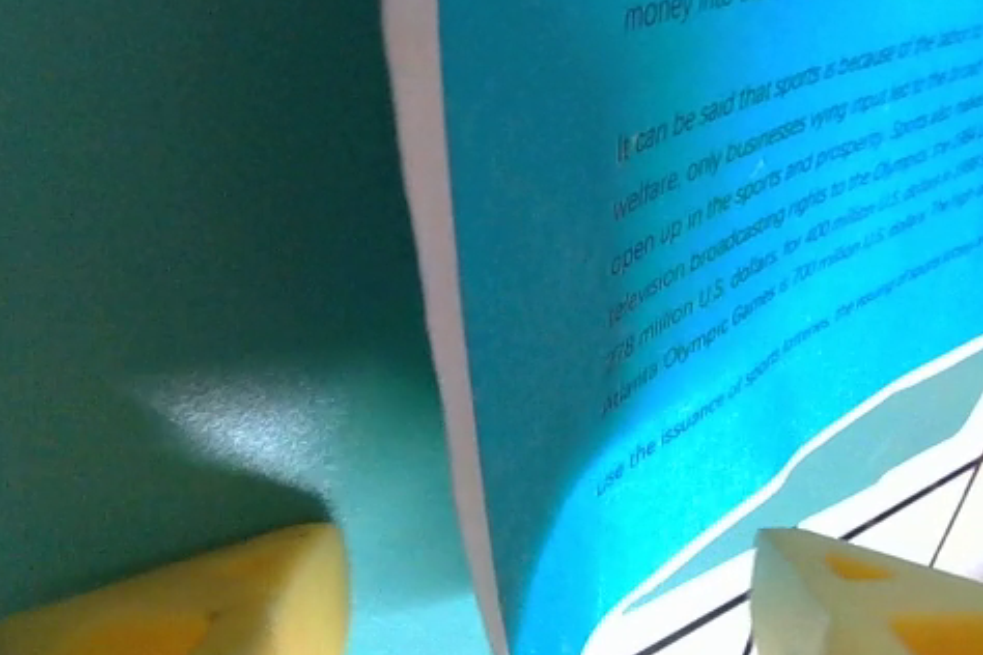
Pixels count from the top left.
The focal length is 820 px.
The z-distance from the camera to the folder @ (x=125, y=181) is 67 mm.
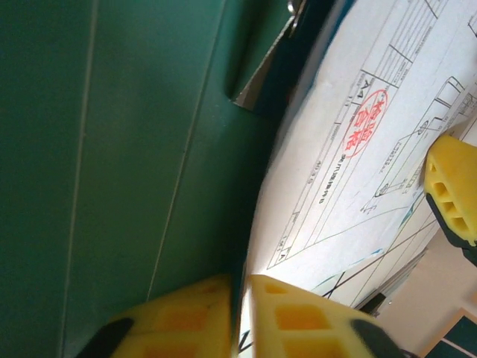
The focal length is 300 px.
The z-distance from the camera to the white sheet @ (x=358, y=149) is 109 mm.
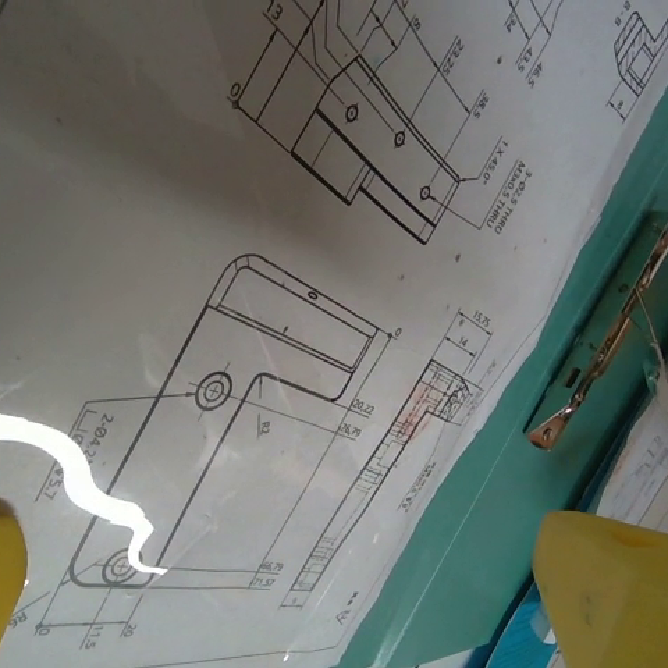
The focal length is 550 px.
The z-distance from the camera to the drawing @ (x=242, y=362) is 107 mm.
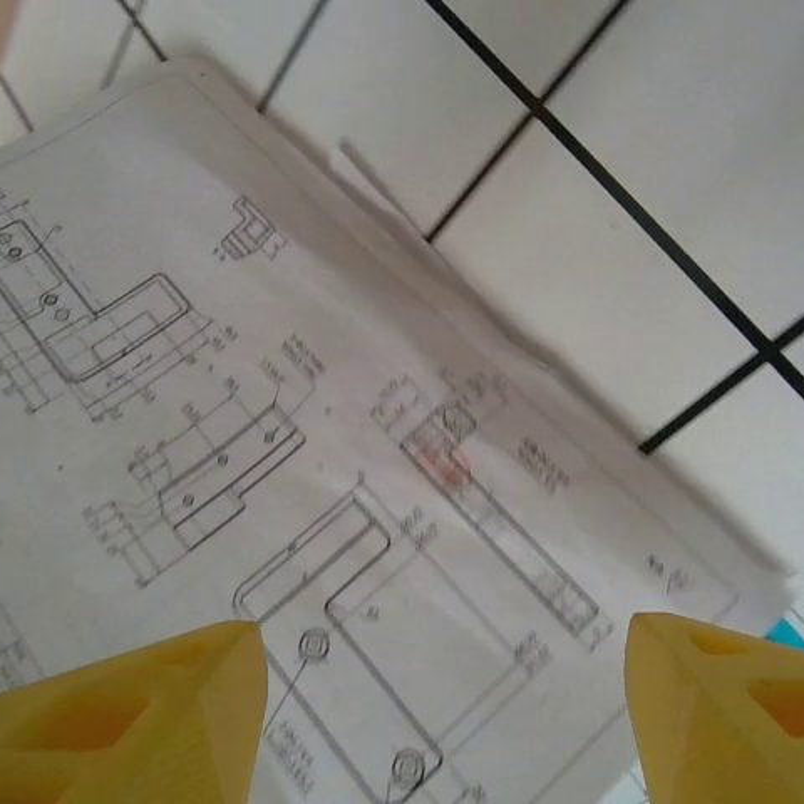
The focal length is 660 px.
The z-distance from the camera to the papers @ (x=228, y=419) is 223 mm.
